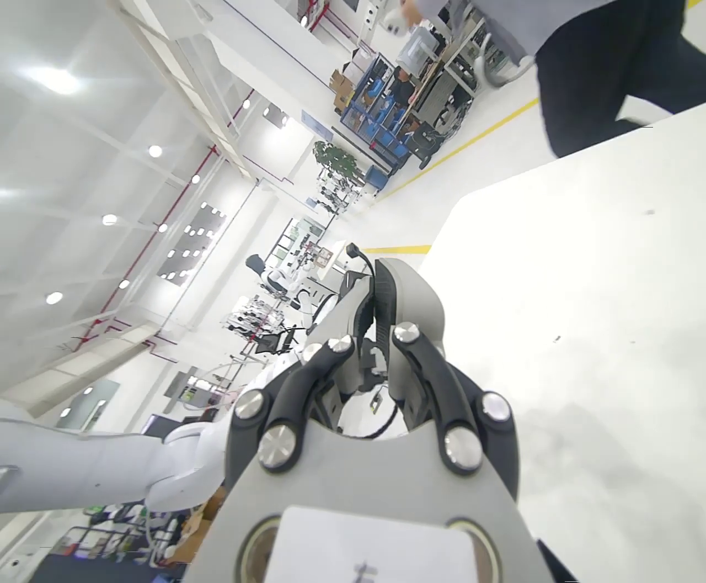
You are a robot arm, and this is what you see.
Estimate the distance between the camera and the spot at [123, 328].
[A] 5.98 metres
[B] 2.79 metres
[C] 27.38 metres
[D] 12.79 metres
Answer: A
Need to know the nearer one: the spot at [143, 349] or the spot at [330, 123].
[A] the spot at [143, 349]
[B] the spot at [330, 123]
Answer: B
Range to the spot at [428, 184]?
[A] 4.71 metres
[B] 3.28 metres
Answer: B
Work out how far the spot at [394, 249] is from the camera's viewpoint.
[A] 1.71 metres
[B] 5.59 metres
[C] 3.09 metres
[D] 10.09 metres
Answer: C
how far between the spot at [123, 328] and the spot at [330, 123]
[A] 32.93 metres
[B] 6.83 metres
[C] 72.31 metres
[D] 14.99 metres
Answer: B
How far off is the spot at [154, 328] from the spot at [394, 249]?
[A] 12.85 metres
[B] 6.62 metres
[C] 24.92 metres
Answer: B
Is the separation between the spot at [507, 160] and the camera under 4 metres?
[A] No
[B] Yes
Answer: B
